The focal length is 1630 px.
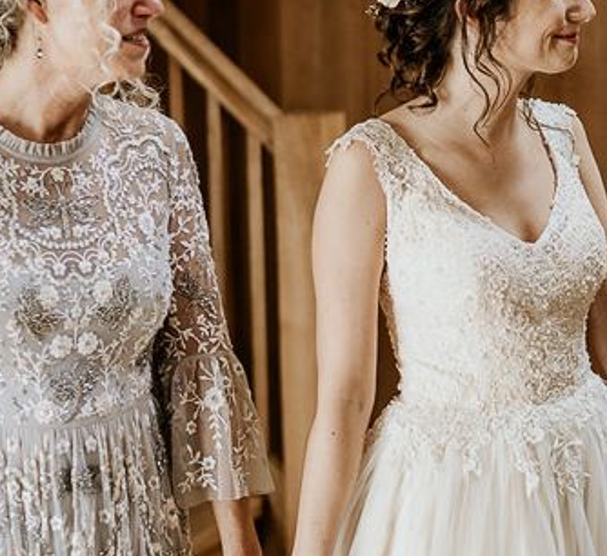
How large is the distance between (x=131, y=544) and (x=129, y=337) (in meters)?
0.26

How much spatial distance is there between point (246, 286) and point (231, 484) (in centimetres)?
242

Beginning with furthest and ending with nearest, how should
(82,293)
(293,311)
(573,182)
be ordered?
(293,311) > (573,182) > (82,293)

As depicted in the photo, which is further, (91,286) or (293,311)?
(293,311)

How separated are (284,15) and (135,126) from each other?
8.68ft

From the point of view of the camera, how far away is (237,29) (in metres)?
4.73

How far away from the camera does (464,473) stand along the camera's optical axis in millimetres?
2134

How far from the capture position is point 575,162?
237 centimetres

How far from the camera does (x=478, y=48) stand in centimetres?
219

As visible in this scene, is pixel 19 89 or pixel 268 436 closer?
pixel 19 89

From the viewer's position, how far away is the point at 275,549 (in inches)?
152

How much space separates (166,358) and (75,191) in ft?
0.89

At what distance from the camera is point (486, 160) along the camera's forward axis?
2.25 meters

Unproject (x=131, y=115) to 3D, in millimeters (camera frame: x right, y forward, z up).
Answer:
(-224, 2136, 212)

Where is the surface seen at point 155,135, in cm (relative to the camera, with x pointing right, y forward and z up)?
(-19, 212, 19)

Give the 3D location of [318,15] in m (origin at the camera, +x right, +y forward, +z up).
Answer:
(0.04, 4.67, 0.75)

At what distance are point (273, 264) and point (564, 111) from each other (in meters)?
2.25

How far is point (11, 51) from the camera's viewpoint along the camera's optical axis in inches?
79.4

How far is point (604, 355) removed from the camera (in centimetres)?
240

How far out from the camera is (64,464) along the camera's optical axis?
2.00 metres

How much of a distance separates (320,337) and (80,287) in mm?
346

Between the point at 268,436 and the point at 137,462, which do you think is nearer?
the point at 137,462

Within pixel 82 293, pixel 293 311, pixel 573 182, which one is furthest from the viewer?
pixel 293 311
